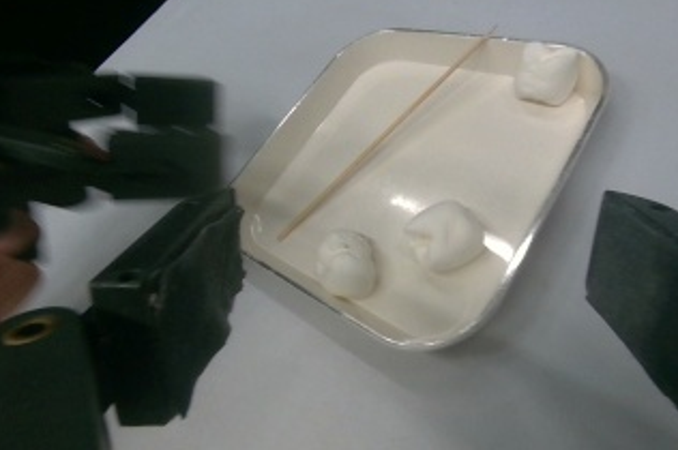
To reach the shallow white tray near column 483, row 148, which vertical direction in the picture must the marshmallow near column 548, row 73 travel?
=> Down.
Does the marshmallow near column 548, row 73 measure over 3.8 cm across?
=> Nope.
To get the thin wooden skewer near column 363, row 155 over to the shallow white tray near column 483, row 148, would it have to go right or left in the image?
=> Right.
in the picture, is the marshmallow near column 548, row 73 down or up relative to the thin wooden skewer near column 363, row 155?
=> Up.
